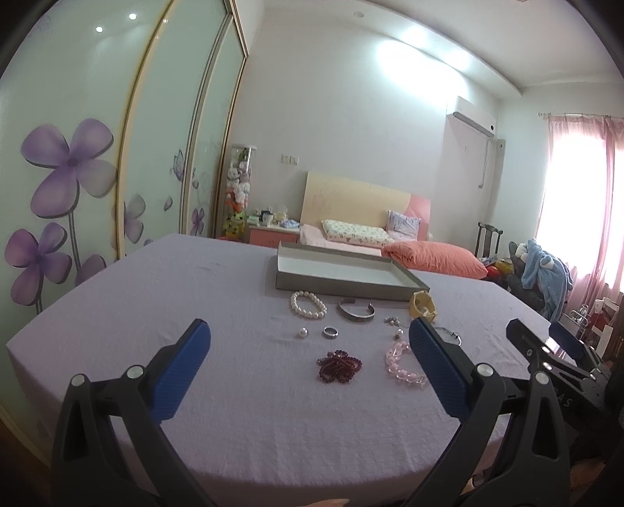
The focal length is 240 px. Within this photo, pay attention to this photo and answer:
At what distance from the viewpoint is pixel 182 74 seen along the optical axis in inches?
36.27

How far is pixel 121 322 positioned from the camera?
0.234 metres

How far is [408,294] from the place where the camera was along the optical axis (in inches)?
18.36

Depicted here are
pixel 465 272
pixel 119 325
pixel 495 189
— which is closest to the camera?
pixel 119 325

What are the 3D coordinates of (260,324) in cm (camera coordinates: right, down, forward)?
(-7.0, 9.7, 31.9)

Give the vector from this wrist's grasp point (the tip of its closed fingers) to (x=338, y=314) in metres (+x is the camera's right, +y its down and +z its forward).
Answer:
(0.045, 0.063, 0.253)

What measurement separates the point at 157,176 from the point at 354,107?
6.857 feet

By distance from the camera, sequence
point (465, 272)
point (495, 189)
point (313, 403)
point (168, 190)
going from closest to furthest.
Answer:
1. point (313, 403)
2. point (168, 190)
3. point (465, 272)
4. point (495, 189)

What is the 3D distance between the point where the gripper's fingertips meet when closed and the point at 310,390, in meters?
0.140

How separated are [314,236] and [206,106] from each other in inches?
56.09

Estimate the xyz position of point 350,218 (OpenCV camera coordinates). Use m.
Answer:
(0.417, -0.379, 2.485)

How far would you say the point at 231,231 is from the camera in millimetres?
2240

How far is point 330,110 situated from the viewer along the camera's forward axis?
219.7 cm

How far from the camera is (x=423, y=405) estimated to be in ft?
0.683

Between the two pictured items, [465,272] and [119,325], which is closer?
[119,325]

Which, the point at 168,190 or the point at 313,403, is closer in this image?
the point at 313,403

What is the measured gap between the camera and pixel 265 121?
85.05 inches

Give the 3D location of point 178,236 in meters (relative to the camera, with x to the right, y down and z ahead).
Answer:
(-0.377, -0.051, 0.605)

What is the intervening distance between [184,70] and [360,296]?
58.26 inches

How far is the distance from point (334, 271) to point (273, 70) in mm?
2489

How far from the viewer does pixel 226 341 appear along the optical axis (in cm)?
26.9

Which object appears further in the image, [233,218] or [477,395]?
[233,218]

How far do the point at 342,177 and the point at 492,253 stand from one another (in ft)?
7.074

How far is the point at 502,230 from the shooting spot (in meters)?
2.420

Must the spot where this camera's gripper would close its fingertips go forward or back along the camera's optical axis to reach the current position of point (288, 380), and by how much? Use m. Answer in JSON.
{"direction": "forward", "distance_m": 0.099}

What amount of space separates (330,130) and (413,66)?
4.900 ft

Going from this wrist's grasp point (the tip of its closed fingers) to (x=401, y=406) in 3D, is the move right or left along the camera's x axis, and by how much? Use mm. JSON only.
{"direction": "right", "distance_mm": 98}
